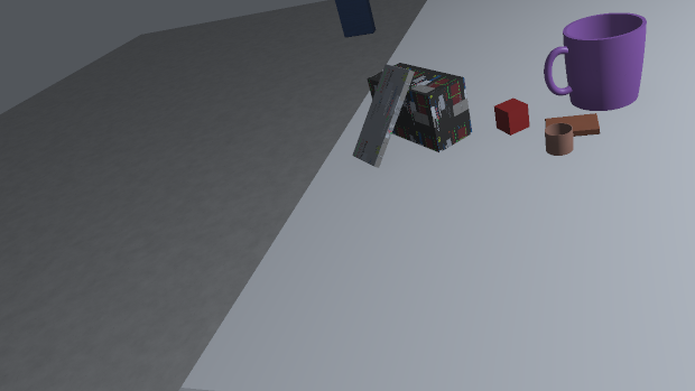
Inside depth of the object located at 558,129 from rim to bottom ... 0.022 m
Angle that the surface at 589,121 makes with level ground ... 0°
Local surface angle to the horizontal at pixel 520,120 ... 90°
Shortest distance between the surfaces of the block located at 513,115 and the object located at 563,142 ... 0.057 m
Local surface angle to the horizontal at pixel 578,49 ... 89°
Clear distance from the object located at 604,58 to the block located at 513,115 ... 0.043 m
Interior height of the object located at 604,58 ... 0.095 m
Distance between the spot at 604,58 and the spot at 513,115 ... 0.125 m
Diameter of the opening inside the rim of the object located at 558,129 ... 0.030 m
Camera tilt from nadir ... 59°
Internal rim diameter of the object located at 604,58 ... 0.089 m
